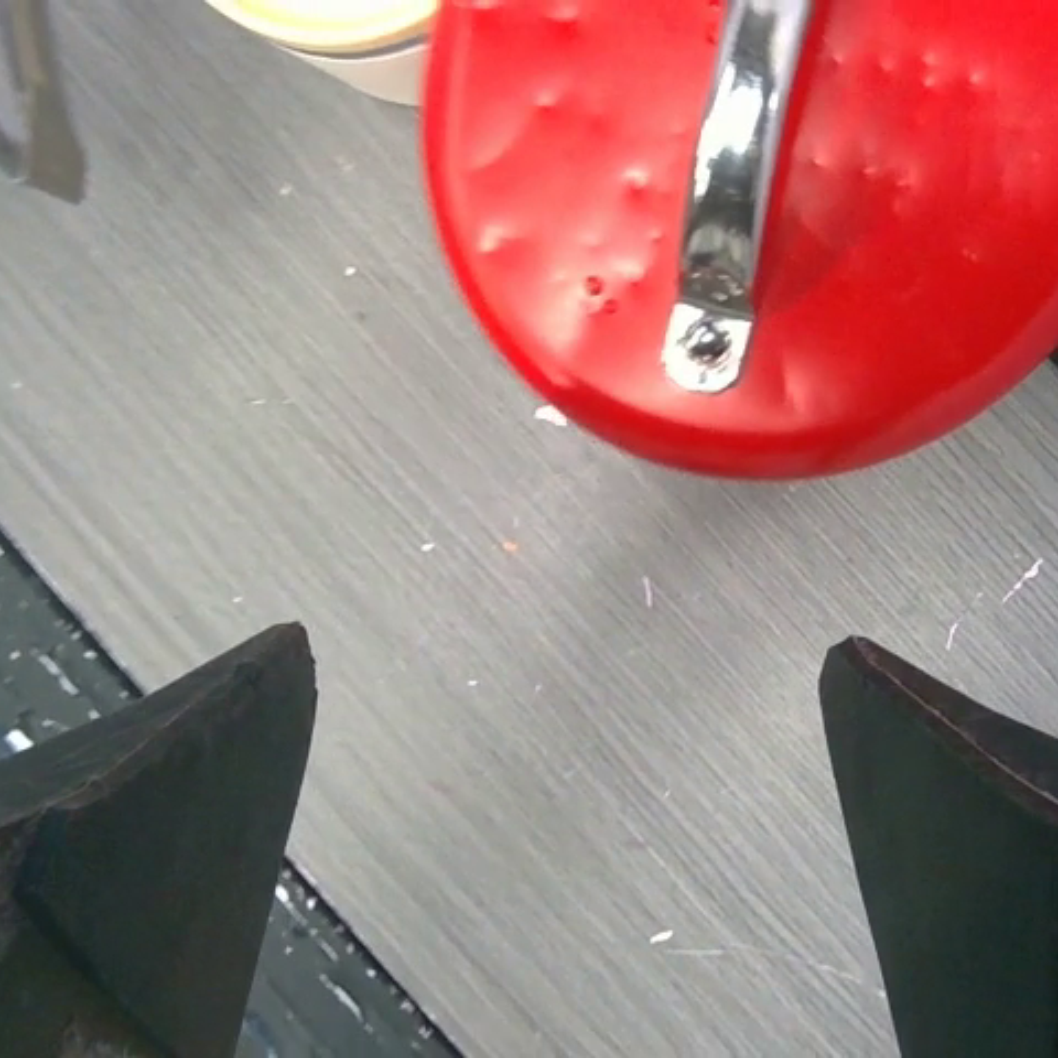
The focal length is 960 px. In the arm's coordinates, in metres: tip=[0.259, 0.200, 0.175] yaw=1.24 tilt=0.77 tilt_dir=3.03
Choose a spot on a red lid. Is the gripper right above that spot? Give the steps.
Red lid: at (975, 104)
Going straight down, the gripper lands at: (675, 534)
Offset right in the picture ≈ 0.057 m
Offset up in the picture ≈ 0.079 m
Picture right, in the arm's axes = (cos(yaw), sin(yaw)) = (cos(1.24), sin(1.24)) = (0.325, 0.946)
Picture up, in the arm's axes = (-sin(yaw), cos(yaw)) = (-0.946, 0.325)
Move = offset right × picture right + offset up × picture up = 0.057 × (0.325, 0.946) + 0.079 × (-0.946, 0.325) = (-0.056, 0.080) m
Goal = tip + move = (0.259, 0.200) + (-0.056, 0.080) = (0.203, 0.280) m
Length of the move = √((-0.056)² + 0.080²) = 0.098 m
Lined up (within 0.02 m)? 0.098 ≥ 0.02, so no
